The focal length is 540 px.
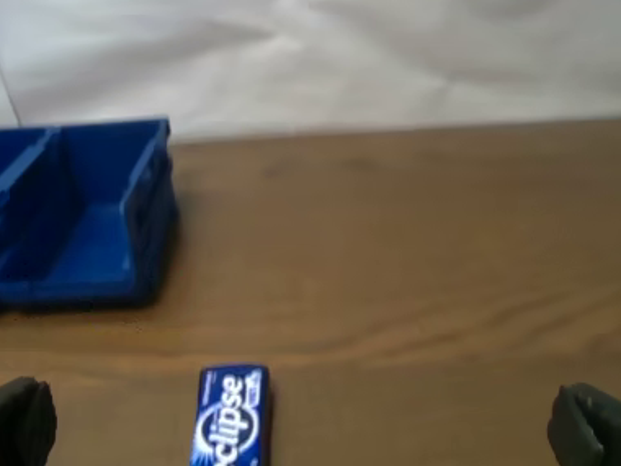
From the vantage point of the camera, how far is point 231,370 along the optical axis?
300 mm

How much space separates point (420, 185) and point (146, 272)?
0.880 feet

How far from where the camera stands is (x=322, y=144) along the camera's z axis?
59.6cm

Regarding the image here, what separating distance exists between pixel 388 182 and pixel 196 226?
0.614 ft

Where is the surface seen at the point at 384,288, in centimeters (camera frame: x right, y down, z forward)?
(5.4, 4.0, 39.0)

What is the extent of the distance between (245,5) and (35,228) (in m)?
0.298

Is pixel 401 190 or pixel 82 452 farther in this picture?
pixel 401 190

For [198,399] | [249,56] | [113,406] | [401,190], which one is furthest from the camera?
[249,56]

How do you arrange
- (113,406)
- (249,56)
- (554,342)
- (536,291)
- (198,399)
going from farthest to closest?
(249,56) > (536,291) > (554,342) > (113,406) > (198,399)

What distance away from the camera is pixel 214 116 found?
0.600 m

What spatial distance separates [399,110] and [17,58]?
16.30 inches

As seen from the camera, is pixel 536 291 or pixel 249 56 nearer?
pixel 536 291

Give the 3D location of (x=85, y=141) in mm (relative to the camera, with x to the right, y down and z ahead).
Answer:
(-195, -80, 461)

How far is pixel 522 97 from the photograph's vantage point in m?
0.615

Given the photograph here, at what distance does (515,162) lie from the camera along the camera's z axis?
0.546m

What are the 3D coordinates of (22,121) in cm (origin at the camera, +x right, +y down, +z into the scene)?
(-32.0, -12.4, 58.7)

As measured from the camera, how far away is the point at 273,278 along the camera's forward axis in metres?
0.404

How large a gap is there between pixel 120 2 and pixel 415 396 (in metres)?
0.460

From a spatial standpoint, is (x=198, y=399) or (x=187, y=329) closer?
(x=198, y=399)

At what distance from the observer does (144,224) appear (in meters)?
0.381

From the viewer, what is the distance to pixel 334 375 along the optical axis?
12.81 inches

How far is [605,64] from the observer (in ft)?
1.952

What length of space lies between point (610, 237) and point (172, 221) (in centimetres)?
36.2
